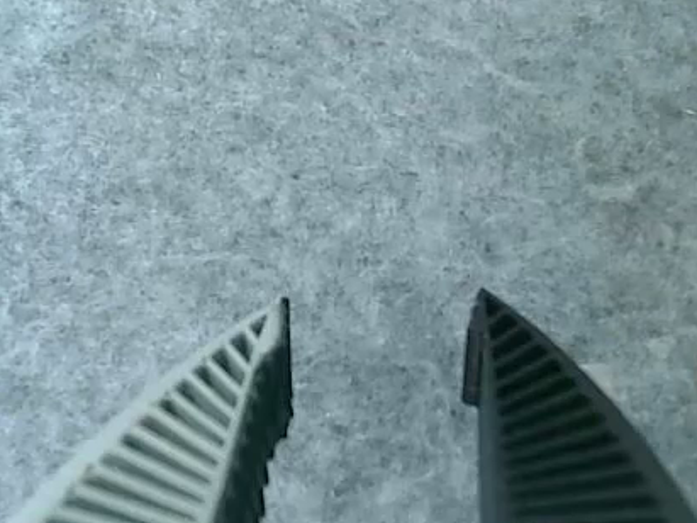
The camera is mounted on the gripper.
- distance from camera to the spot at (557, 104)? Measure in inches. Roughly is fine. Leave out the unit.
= 6
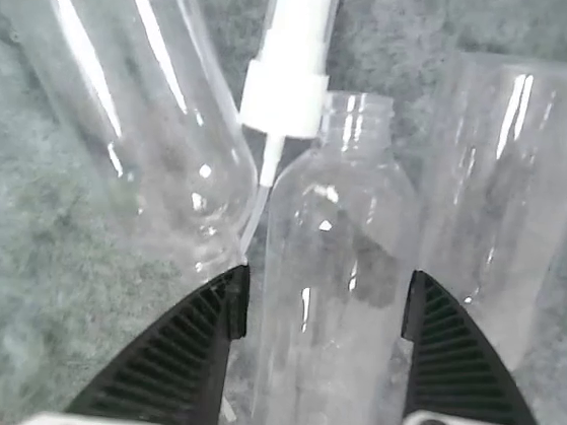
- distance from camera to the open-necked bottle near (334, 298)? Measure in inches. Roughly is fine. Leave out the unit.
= 7
